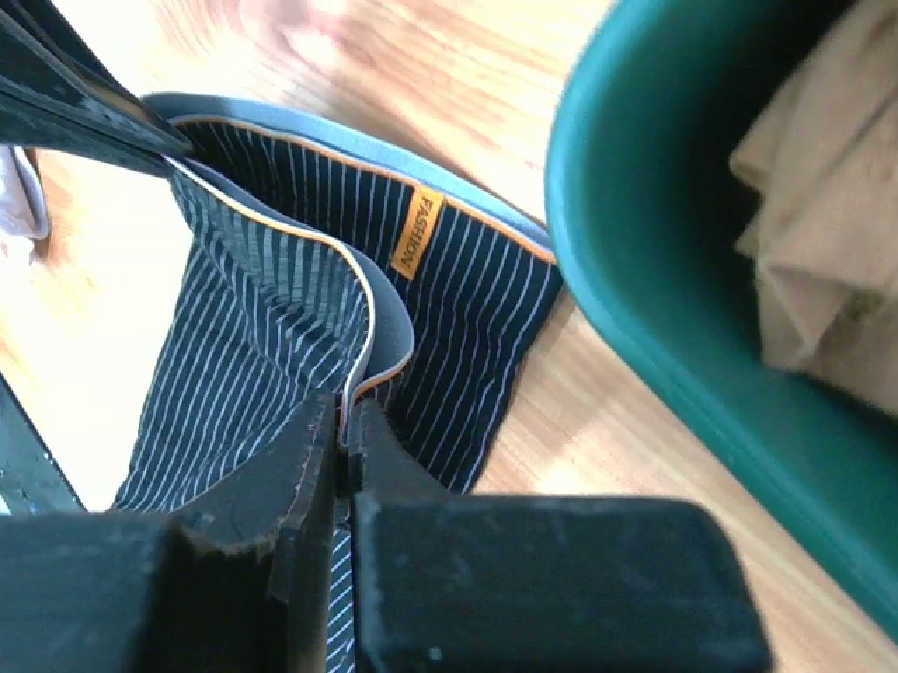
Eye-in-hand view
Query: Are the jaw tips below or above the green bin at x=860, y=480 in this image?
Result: Above
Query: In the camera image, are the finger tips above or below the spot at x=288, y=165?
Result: Below
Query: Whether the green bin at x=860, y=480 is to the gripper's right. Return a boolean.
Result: True
